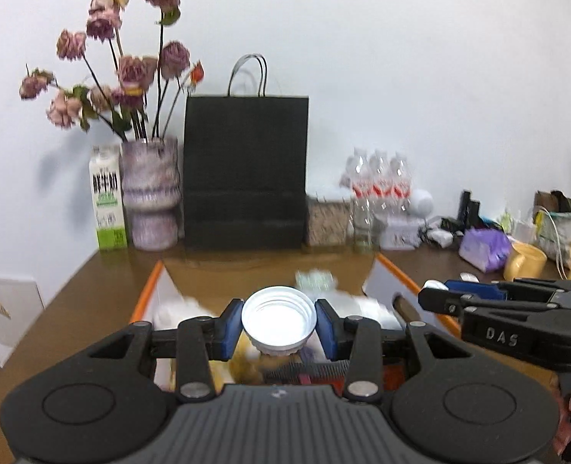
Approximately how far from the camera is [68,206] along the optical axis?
62.0cm

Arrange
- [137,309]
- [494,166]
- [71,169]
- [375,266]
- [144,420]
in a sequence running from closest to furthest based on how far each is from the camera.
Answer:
1. [144,420]
2. [137,309]
3. [375,266]
4. [71,169]
5. [494,166]

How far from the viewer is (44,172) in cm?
57.5

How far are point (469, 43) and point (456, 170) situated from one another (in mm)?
449

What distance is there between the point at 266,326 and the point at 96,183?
1.917ft

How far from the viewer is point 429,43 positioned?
0.627 meters

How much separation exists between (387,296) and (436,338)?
0.326 meters

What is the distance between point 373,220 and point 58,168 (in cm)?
83.6

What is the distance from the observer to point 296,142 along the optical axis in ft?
1.853

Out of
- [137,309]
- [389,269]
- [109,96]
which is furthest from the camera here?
[109,96]

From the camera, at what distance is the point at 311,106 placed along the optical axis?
653 mm

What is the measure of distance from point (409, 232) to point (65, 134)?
36.43 inches

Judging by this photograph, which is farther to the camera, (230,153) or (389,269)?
(230,153)

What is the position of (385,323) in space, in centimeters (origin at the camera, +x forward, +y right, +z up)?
(28.0, 10.6, -9.6)

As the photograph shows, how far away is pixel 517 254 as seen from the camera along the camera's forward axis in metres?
0.456

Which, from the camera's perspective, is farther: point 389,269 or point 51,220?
point 51,220

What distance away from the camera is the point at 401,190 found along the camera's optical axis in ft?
2.330

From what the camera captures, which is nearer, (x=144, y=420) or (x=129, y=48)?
(x=144, y=420)

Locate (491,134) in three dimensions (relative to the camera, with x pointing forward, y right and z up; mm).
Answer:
(751, 705, 332)

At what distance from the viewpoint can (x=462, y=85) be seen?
68.1cm

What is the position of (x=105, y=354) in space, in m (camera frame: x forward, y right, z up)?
(0.075, -0.059, -0.040)

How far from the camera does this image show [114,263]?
0.515 metres

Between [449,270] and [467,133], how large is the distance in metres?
0.491
